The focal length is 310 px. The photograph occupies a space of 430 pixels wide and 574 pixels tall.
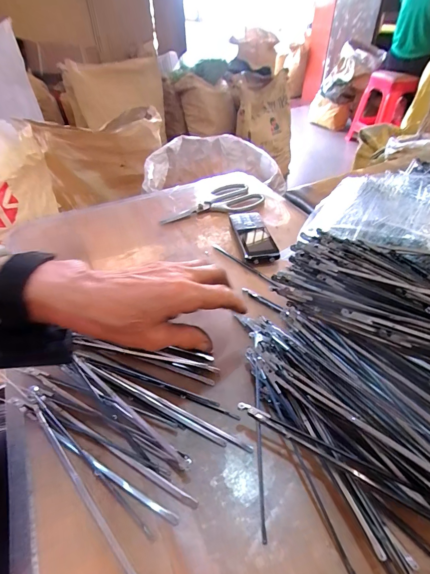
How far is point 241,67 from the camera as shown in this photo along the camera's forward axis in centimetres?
196.1

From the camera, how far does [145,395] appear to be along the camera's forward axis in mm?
300

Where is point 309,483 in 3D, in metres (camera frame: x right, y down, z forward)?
(0.075, 0.156, 0.248)

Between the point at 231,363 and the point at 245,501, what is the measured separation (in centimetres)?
12.4

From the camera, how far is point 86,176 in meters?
0.864

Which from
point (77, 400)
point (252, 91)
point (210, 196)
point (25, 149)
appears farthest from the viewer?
point (252, 91)

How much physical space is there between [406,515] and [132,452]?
216mm

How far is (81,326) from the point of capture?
0.764ft

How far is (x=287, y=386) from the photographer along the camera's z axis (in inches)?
10.83

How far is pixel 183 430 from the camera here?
279mm

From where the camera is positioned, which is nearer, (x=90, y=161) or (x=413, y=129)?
(x=90, y=161)

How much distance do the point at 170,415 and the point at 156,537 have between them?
8.9cm

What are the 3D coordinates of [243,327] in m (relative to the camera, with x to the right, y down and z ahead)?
(0.034, 0.047, 0.365)

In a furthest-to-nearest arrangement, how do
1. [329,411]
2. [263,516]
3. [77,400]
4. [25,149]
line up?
[25,149]
[77,400]
[329,411]
[263,516]

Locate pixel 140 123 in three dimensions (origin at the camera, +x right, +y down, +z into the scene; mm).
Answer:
(-193, -425, 811)

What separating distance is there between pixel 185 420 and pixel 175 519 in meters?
0.075

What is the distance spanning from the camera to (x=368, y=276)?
303mm

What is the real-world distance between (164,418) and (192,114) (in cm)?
173.9

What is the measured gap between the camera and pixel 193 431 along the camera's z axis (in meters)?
0.278

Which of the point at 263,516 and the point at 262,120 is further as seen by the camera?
the point at 262,120

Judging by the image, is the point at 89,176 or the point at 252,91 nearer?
the point at 89,176

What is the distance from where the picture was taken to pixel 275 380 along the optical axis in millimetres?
280

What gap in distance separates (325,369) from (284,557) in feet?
0.462
